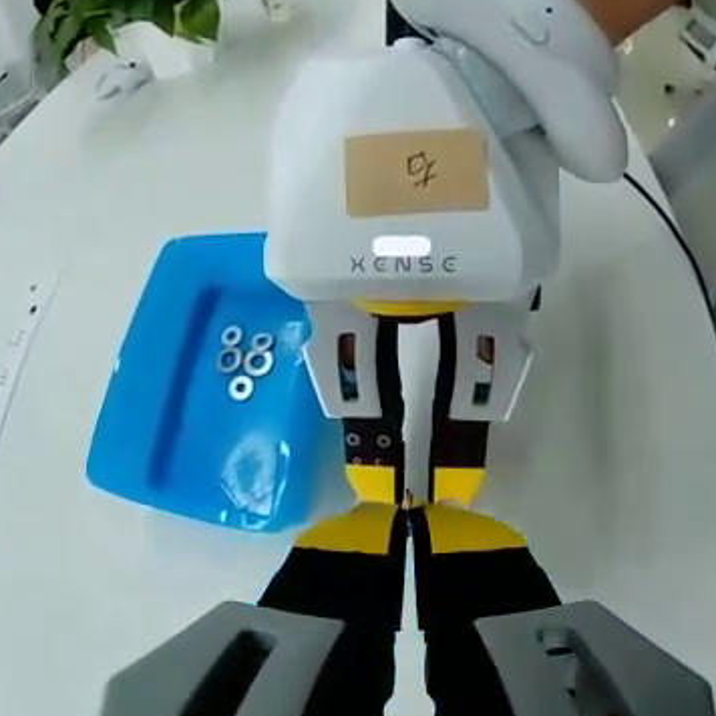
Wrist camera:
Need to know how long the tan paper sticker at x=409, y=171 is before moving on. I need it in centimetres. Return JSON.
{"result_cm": 2.5}
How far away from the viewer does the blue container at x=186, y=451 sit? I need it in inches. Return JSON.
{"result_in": 8.9}
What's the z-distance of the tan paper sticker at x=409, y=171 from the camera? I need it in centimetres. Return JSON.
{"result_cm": 7.2}
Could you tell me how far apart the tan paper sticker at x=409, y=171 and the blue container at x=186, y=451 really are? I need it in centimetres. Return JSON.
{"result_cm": 23.2}
